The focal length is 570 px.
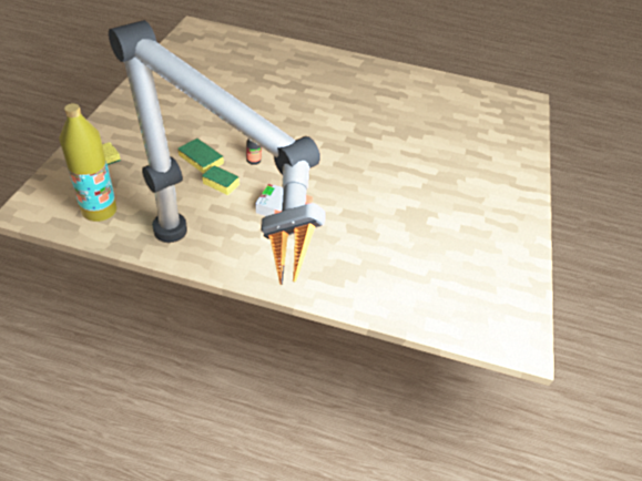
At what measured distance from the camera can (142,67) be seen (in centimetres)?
112.4

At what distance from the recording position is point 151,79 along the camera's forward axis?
1153 mm

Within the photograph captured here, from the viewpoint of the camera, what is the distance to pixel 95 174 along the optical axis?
134.9 centimetres

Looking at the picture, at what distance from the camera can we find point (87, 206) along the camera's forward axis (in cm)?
141.2

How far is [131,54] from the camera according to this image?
3.586 ft

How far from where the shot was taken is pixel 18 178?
260.3cm

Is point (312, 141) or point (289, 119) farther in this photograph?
point (289, 119)

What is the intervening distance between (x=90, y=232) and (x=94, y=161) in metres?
0.197

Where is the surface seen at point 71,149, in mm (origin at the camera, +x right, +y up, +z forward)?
(-559, 205, 1281)

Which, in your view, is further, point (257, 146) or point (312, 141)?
point (257, 146)

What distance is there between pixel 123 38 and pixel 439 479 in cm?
157.7

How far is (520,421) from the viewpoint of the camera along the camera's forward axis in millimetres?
2015

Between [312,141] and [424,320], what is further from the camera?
[424,320]

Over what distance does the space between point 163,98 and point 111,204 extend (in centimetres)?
53.7

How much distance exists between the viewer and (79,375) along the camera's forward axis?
1.978m

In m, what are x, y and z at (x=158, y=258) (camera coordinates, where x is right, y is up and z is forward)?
(-0.395, -0.044, 1.386)

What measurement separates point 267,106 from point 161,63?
0.782 meters
